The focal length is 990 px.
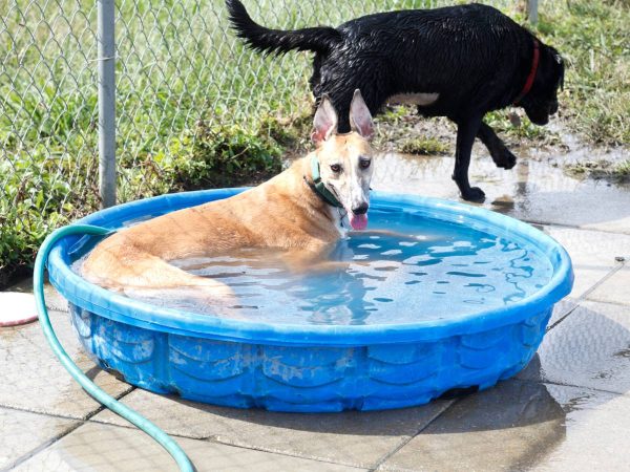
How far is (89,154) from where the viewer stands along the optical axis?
570 centimetres

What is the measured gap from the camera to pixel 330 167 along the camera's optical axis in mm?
4574

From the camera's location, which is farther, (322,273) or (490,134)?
(490,134)

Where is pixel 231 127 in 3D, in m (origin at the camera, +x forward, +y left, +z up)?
(6.57, 0.55, 0.72)

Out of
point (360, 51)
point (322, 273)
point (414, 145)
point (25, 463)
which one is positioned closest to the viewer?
point (25, 463)

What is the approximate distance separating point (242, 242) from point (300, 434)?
4.94 ft

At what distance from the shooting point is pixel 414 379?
11.2ft

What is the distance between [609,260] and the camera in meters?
5.08

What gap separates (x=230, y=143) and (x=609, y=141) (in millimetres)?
2763

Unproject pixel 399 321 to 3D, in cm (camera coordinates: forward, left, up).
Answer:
(393, -34, -34)

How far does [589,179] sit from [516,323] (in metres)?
3.24

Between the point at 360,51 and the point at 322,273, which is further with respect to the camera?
the point at 360,51

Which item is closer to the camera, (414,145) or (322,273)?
(322,273)

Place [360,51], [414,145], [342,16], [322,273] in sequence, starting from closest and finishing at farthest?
[322,273] < [360,51] < [414,145] < [342,16]

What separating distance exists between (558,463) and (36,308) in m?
2.30

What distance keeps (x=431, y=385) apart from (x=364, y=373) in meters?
0.26

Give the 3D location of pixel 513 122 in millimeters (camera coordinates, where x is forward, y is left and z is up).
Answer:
(7156, -1438, 823)

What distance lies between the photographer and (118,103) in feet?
22.8

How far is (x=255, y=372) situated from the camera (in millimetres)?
3375

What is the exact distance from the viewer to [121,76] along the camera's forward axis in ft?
24.1

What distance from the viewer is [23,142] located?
5559 mm

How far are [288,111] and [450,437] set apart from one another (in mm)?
4434

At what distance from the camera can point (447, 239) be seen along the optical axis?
5.11 meters
